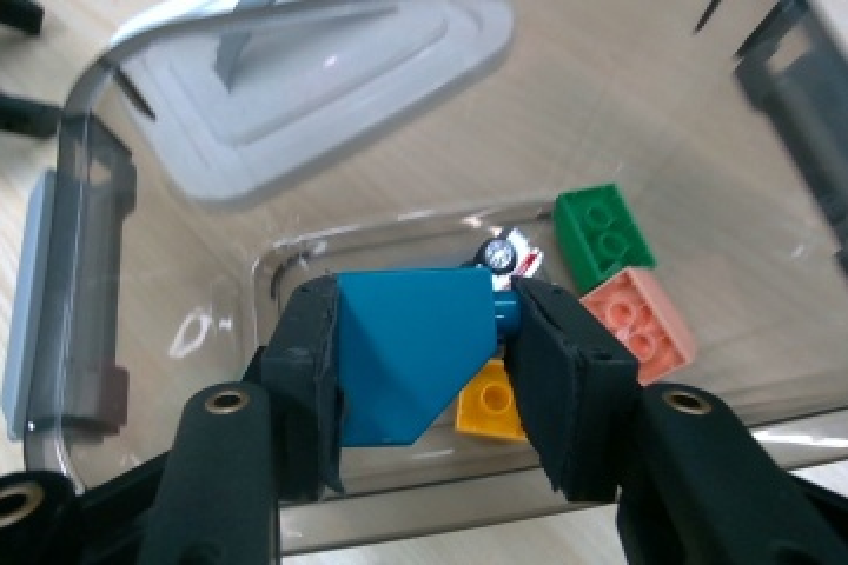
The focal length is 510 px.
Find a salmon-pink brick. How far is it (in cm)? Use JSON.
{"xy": [637, 323], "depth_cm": 22.7}
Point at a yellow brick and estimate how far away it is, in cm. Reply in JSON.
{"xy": [491, 408], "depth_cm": 21.9}
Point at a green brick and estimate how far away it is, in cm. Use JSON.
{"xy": [601, 236], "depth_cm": 24.4}
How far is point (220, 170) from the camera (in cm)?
29.6
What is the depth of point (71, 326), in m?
0.14
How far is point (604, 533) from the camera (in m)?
0.22
